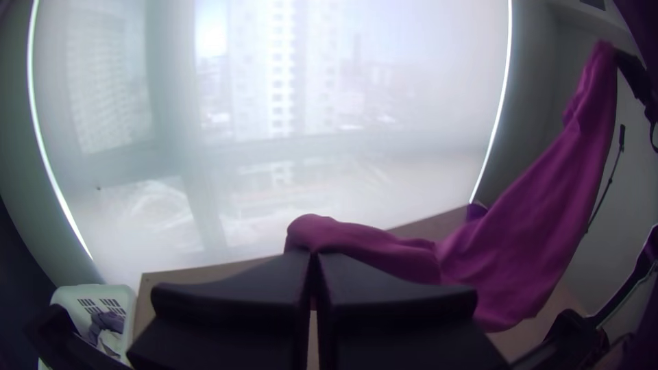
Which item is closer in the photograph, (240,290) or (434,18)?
(240,290)

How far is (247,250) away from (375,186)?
0.527 metres

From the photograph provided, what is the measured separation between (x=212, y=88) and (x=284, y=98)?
0.194 metres

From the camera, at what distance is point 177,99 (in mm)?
503

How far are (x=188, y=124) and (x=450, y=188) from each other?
1.115 meters

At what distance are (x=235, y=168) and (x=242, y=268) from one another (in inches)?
11.09

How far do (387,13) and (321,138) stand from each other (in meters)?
0.444

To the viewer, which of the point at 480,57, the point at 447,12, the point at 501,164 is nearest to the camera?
the point at 447,12

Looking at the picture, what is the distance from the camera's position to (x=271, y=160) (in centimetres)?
67.5

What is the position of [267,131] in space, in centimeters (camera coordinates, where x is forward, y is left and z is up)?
(62.8, 12.3, 15.8)

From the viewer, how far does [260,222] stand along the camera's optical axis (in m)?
0.777

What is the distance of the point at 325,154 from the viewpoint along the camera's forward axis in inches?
28.22

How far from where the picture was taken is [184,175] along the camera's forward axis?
0.610 metres

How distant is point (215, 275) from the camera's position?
0.525 m

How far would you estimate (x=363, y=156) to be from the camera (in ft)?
2.503

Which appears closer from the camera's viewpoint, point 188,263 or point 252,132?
point 252,132

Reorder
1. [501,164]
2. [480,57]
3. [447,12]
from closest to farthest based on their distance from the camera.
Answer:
1. [447,12]
2. [480,57]
3. [501,164]

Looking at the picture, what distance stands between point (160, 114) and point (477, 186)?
1.472 m

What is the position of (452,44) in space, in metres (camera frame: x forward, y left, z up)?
(0.626, -0.505, 0.524)

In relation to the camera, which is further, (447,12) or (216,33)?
(447,12)

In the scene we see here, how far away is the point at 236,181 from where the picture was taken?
2.217ft

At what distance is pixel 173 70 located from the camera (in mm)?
461

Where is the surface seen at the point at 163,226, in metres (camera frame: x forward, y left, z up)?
(0.667, 0.493, -0.122)
